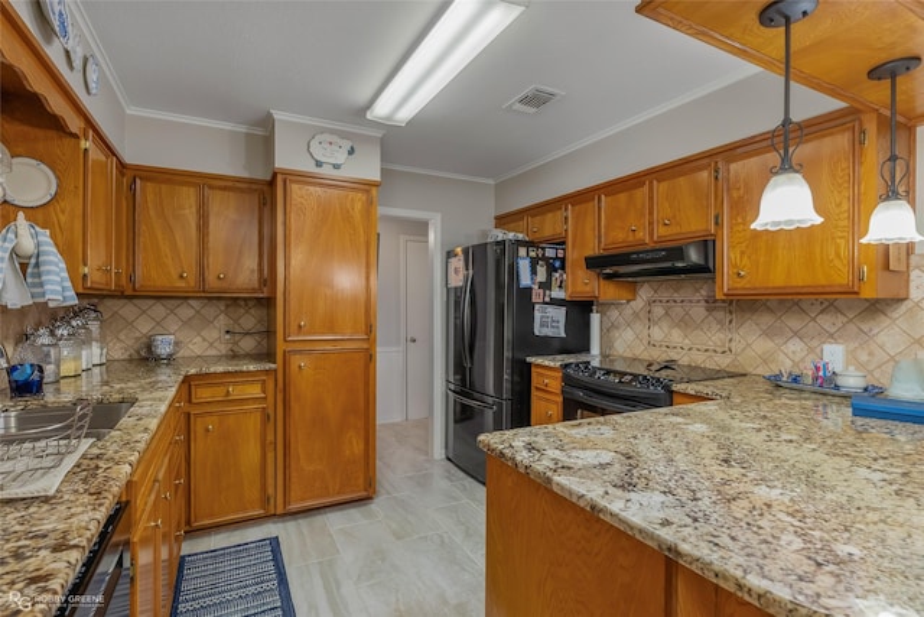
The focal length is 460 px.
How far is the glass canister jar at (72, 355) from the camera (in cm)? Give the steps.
Endpoints: (70, 334), (71, 376)
Real span ≈ 20.1 cm
Span in pixels = √((71 − 70)² + (376 − 334)²) = 42 px
Depth = focal length × real span ÷ span in pixels = 460 × 20.1 ÷ 42 = 220.1 cm
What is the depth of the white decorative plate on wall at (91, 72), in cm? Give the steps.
Endpoints: (91, 53), (91, 95)
Real span ≈ 18.2 cm
Span in pixels = 95 − 53 = 42 px
Depth = focal length × real span ÷ span in pixels = 460 × 18.2 ÷ 42 = 199.3 cm
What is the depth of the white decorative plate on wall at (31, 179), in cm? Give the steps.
Endpoints: (3, 183), (58, 183)
Real span ≈ 21.9 cm
Span in pixels = 58 − 3 = 55 px
Depth = focal length × real span ÷ span in pixels = 460 × 21.9 ÷ 55 = 183.2 cm
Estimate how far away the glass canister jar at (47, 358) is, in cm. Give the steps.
Endpoints: (44, 328), (55, 382)
Real span ≈ 25.0 cm
Span in pixels = √((55 − 44)² + (382 − 328)²) = 55 px
Depth = focal length × real span ÷ span in pixels = 460 × 25.0 ÷ 55 = 209.1 cm
